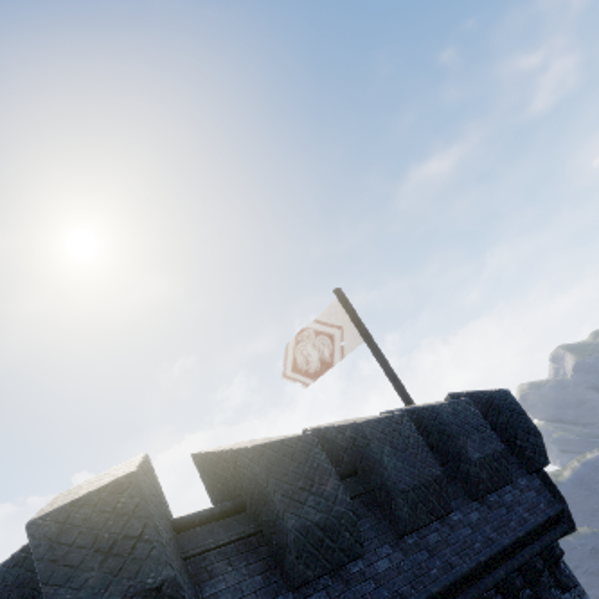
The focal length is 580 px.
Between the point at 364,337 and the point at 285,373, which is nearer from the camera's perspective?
the point at 364,337

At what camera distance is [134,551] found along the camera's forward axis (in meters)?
5.68

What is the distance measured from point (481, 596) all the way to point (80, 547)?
22.4 feet

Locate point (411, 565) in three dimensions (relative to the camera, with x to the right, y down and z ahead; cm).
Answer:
(162, 407, 880)

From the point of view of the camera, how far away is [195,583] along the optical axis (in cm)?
629

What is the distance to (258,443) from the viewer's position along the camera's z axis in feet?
25.5

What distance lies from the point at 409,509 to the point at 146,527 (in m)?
4.65

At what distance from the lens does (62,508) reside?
5.88 meters

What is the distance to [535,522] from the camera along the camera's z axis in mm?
11781

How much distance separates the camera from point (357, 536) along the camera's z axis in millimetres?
7924

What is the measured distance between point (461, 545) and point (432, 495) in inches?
44.7

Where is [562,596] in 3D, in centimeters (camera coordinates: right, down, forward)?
(498, 584, 1172)

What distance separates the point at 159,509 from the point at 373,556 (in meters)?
3.64

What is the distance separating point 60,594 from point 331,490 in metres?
3.83

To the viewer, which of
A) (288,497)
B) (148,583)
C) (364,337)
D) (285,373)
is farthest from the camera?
(285,373)

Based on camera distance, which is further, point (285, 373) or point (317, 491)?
point (285, 373)

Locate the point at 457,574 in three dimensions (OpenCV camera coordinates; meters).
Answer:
(2.42, 4.39, 9.27)

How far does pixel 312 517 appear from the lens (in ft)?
24.3

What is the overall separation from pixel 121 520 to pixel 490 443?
8.08 metres

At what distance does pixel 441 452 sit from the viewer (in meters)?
11.3

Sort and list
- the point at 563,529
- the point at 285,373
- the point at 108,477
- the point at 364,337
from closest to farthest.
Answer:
the point at 108,477 → the point at 563,529 → the point at 364,337 → the point at 285,373

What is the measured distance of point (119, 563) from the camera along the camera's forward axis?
5.62 metres

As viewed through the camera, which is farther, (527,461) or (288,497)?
(527,461)
